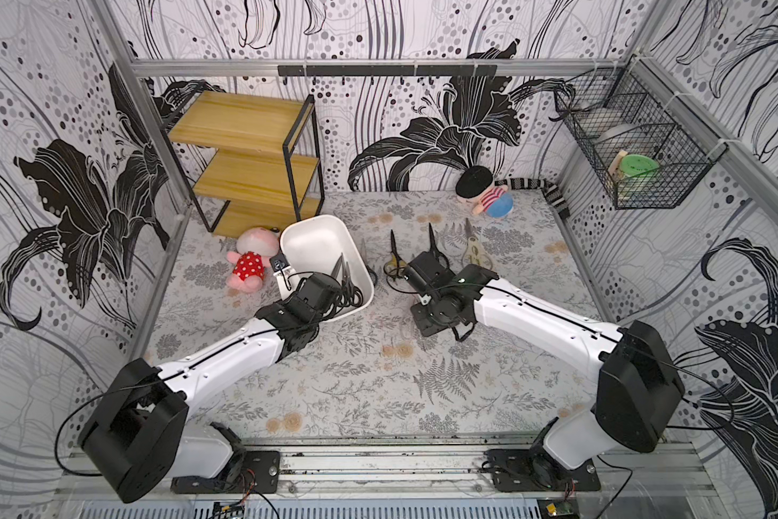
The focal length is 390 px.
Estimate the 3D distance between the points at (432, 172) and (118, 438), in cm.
102.6
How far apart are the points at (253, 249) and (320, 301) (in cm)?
40.0
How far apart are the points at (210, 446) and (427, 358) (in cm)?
49.4
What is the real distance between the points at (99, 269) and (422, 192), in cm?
89.9
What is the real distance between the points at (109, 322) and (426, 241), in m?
0.824
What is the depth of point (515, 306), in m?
0.540
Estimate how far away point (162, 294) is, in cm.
102.8
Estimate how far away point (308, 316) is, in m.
0.656
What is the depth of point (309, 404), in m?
0.839
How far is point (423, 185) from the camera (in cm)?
126.3
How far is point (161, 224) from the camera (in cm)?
113.6
